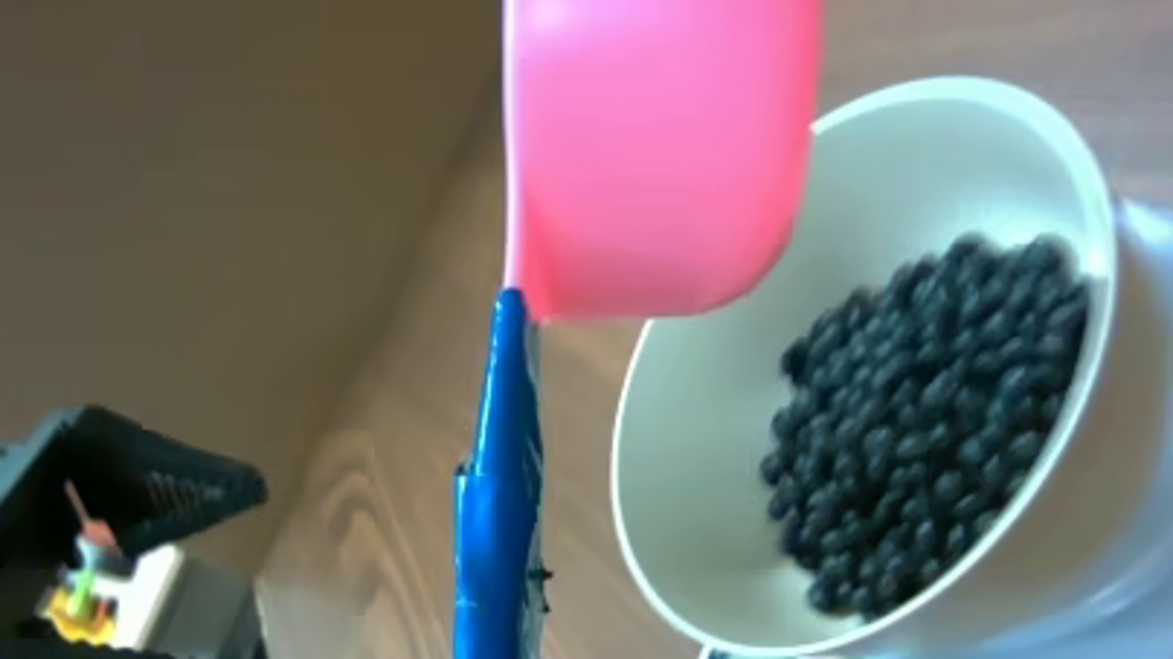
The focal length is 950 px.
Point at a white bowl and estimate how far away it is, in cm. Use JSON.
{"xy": [950, 158], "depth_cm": 27.5}
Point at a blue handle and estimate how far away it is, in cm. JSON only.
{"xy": [497, 480], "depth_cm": 8.9}
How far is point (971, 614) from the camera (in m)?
0.22
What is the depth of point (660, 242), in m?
0.12
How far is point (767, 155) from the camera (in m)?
0.11
